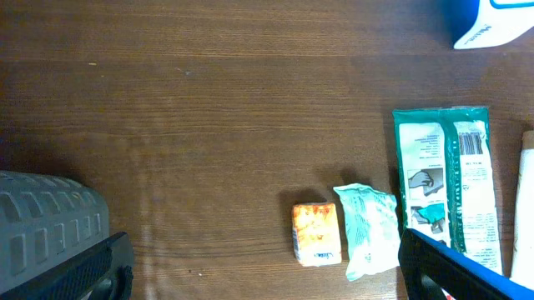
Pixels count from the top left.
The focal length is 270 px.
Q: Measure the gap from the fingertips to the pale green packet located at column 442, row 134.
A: 361mm
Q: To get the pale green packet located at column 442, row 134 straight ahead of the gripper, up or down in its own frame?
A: down
